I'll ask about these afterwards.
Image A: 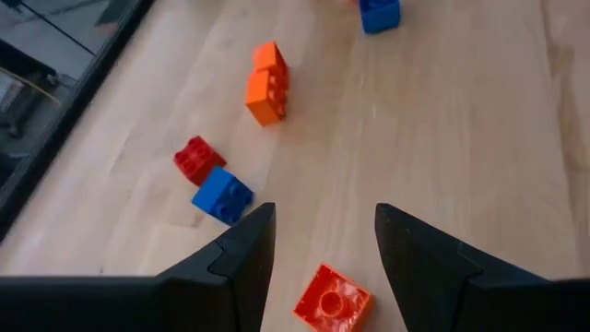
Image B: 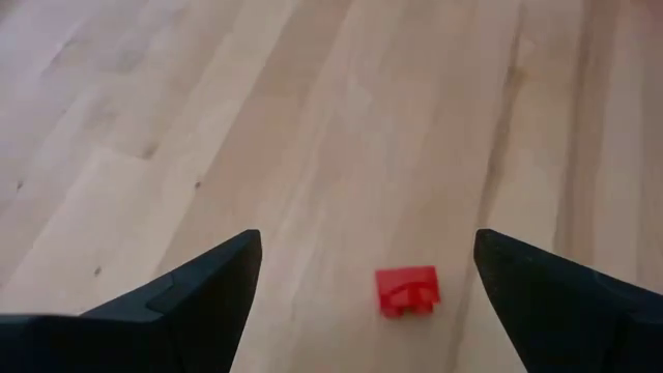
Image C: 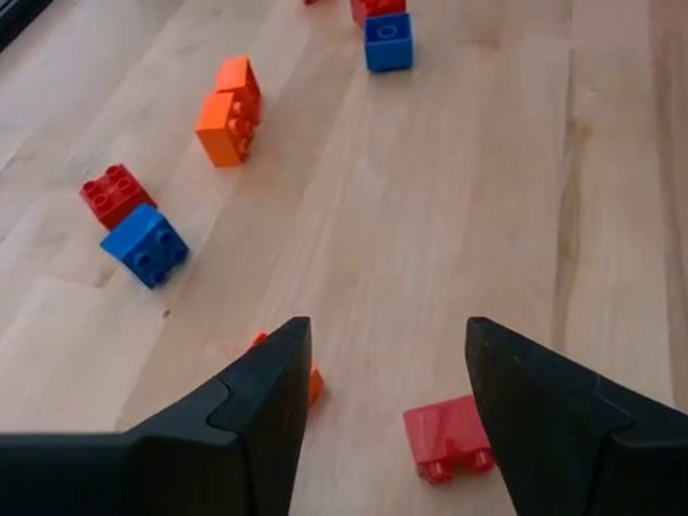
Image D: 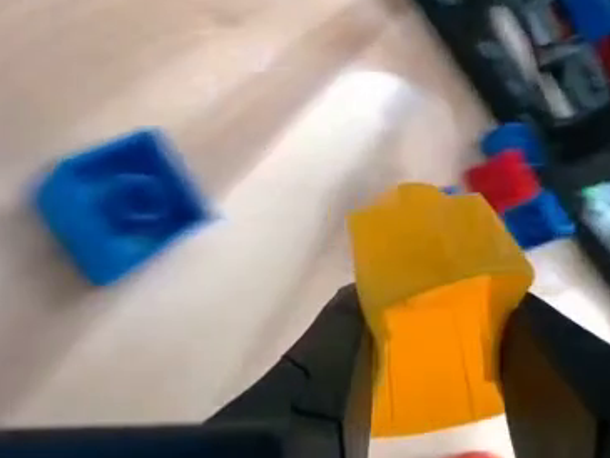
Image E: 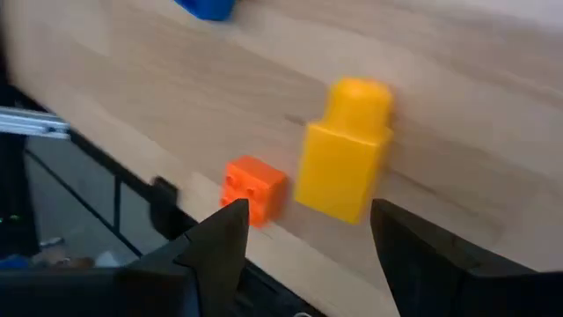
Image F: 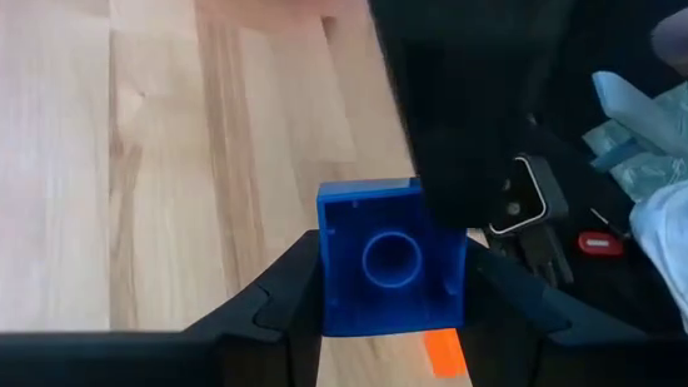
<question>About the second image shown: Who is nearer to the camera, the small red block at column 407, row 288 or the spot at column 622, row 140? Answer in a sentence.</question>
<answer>The small red block at column 407, row 288 and the spot at column 622, row 140 differ in depth, and the closer of them is the small red block at column 407, row 288.</answer>
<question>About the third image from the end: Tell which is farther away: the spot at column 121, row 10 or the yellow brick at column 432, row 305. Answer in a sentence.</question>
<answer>Between the spot at column 121, row 10 and the yellow brick at column 432, row 305, the more distant from the lens is the spot at column 121, row 10.</answer>
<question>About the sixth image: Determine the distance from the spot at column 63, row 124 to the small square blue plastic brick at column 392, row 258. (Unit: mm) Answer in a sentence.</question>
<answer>The spot at column 63, row 124 and the small square blue plastic brick at column 392, row 258 sit about 179 mm from each other.</answer>
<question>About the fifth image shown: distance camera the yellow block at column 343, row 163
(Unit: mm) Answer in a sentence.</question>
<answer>The yellow block at column 343, row 163 appears at a camera distance of 115 mm.</answer>
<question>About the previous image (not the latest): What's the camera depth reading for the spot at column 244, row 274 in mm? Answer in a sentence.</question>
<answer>Along the camera's viewing axis, the spot at column 244, row 274 is 206 mm out.</answer>
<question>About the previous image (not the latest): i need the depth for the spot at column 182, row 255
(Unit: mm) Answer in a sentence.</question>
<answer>The spot at column 182, row 255 appears at a camera distance of 64 mm.</answer>
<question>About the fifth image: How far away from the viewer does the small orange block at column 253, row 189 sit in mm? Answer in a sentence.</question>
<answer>From where the picture was taken, the small orange block at column 253, row 189 is about 158 mm away.</answer>
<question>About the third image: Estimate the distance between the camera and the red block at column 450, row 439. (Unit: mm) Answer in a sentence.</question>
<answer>The distance between the lens and the red block at column 450, row 439 is 162 mm.</answer>
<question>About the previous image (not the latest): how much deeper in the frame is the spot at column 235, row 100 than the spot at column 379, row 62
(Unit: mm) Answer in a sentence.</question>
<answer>The range offset of the spot at column 235, row 100 beyond the spot at column 379, row 62 is 47 mm.</answer>
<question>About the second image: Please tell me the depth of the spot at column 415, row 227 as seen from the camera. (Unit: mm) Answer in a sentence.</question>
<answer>From the lens, the spot at column 415, row 227 is about 218 mm away.</answer>
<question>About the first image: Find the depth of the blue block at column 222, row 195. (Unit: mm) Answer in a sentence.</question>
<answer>Measured from the camera, the blue block at column 222, row 195 is 206 mm away.</answer>
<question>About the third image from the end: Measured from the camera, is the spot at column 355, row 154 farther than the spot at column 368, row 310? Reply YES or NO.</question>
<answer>YES</answer>
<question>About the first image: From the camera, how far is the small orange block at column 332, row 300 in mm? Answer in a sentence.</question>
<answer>The small orange block at column 332, row 300 has a depth from the camera of 157 mm.</answer>
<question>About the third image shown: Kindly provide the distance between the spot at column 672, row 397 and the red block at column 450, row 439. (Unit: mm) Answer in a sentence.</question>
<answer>The distance of the spot at column 672, row 397 from the red block at column 450, row 439 is about 99 mm.</answer>
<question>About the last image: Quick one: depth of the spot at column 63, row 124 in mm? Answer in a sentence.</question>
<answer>The camera sees the spot at column 63, row 124 at a depth of 188 mm.</answer>
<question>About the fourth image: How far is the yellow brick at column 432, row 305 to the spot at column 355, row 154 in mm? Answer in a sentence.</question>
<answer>The distance separating the yellow brick at column 432, row 305 and the spot at column 355, row 154 is roughly 174 mm.</answer>
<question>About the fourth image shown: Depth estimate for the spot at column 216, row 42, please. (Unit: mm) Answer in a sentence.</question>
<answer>The camera is separated from the spot at column 216, row 42 by 222 mm.</answer>
